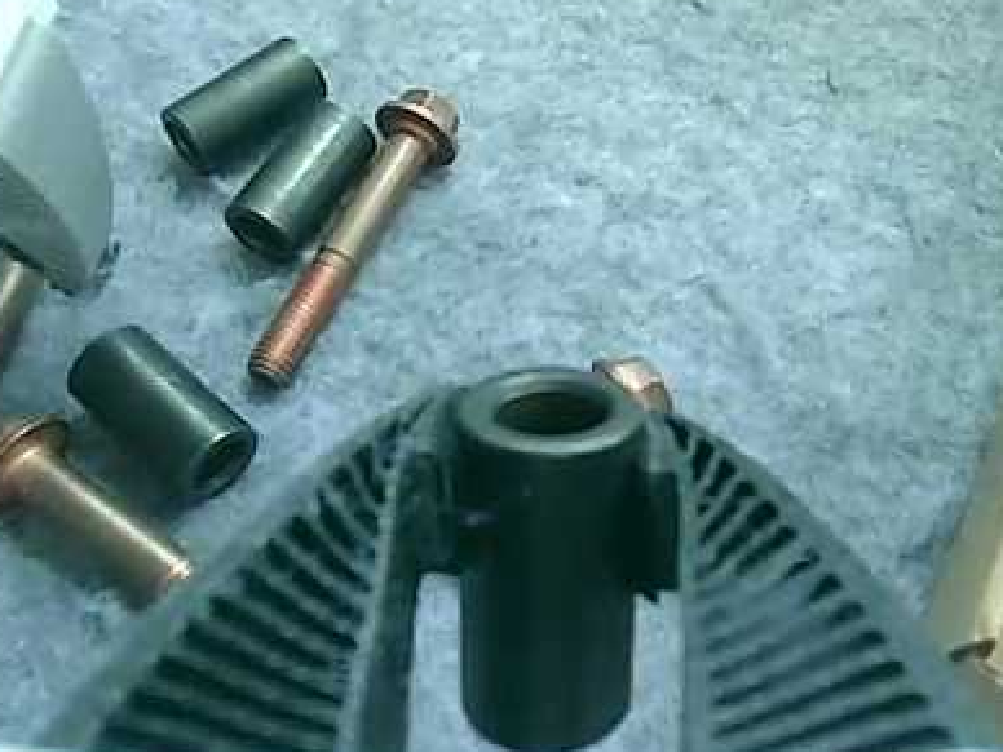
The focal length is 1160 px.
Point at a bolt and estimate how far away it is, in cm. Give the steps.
Location: (417, 122)
Endpoints: (285, 383), (437, 95)
Size in pixels = sqrt((437 - 285)^2 + (383 - 95)^2) = 326 px
Real size ≈ 7.3 cm
Distance = focal length * real size / size in pixels = 1160 * 7.3 / 326 = 26.0 cm
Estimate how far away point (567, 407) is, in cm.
11.6
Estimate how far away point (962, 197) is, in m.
0.280
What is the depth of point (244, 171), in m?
0.267
